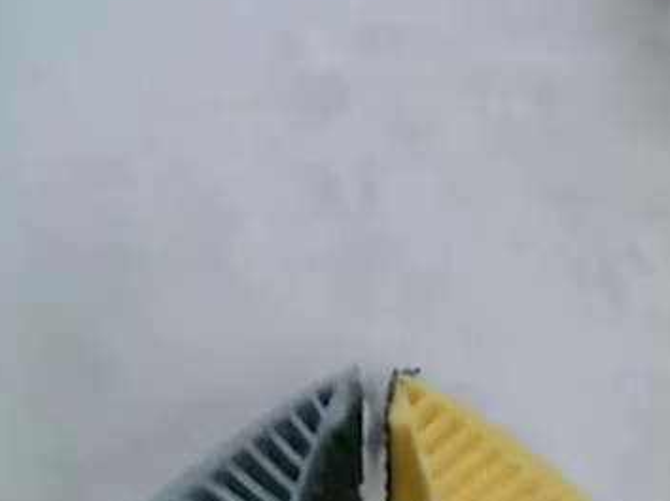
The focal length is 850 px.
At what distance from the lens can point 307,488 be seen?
0.10 metres

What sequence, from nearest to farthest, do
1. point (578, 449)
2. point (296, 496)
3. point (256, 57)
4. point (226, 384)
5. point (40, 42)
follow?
1. point (296, 496)
2. point (578, 449)
3. point (226, 384)
4. point (256, 57)
5. point (40, 42)

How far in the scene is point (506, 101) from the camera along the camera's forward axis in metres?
0.18

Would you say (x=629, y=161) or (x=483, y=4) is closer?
(x=629, y=161)

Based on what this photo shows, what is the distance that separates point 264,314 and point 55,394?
2.02 inches

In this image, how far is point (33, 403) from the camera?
19.8 centimetres

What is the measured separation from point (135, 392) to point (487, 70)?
0.10 metres

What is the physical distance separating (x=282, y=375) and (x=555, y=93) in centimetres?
8.2

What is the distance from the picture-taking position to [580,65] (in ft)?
0.58

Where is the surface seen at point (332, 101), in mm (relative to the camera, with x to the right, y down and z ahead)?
(-1, -34, 197)

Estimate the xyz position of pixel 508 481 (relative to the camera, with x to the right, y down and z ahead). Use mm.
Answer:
(21, 28, 103)

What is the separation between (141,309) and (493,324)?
3.17 inches

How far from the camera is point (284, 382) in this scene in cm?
17.6

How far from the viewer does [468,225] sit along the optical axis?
0.17 m

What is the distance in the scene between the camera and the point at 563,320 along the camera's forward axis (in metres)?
0.16

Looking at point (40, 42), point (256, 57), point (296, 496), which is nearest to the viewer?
point (296, 496)

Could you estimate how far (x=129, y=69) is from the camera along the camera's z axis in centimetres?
22.3

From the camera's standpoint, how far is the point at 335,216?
186 millimetres

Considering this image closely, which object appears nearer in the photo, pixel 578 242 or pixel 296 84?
pixel 578 242

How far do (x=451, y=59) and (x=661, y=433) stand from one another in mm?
92

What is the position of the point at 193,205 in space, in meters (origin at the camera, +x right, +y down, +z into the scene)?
(-0.032, -0.011, 0.201)

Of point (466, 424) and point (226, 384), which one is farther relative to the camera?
point (226, 384)

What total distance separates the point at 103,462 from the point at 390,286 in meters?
0.07
